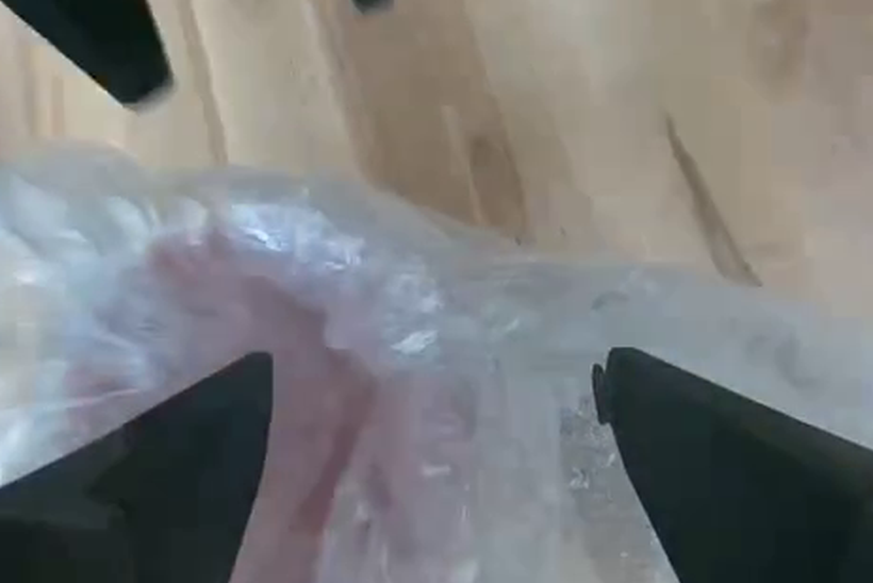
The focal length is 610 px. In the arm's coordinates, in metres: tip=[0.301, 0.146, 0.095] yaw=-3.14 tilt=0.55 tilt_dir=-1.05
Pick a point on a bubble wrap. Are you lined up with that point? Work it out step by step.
Bubble wrap: at (451, 348)
Where the gripper would land: (498, 353)
Error right in the image ≈ -0.015 m
Error up in the image ≈ 0.002 m
Image right, in the arm's axes = (cos(yaw), sin(yaw)) = (cos(-3.14), sin(-3.14)) = (-1.000, -0.002)
Image up, in the arm's axes = (-sin(yaw), cos(yaw)) = (0.002, -1.000)
Move = error right × image right + error up × image up = -0.015 × (-1.000, -0.002) + 0.002 × (0.002, -1.000) = (0.015, -0.002) m
New position = tip + move = (0.301, 0.146) + (0.015, -0.002) = (0.316, 0.144) m
Distance to move = √(0.015² + (-0.002)²) = 0.015 m
Lined up (within 0.02 m)? 0.015 < 0.02, so yes
